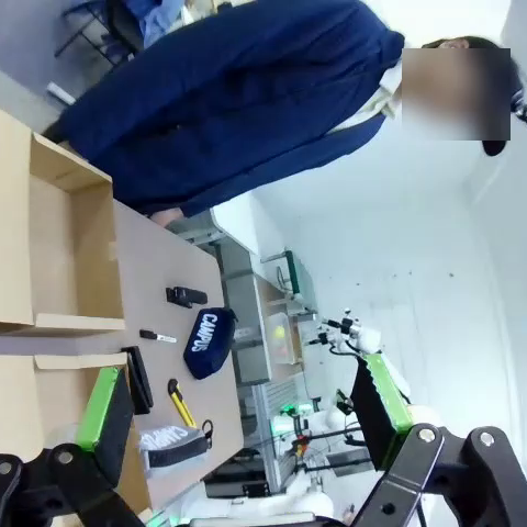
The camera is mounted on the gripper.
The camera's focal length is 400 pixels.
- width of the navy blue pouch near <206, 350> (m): 0.110
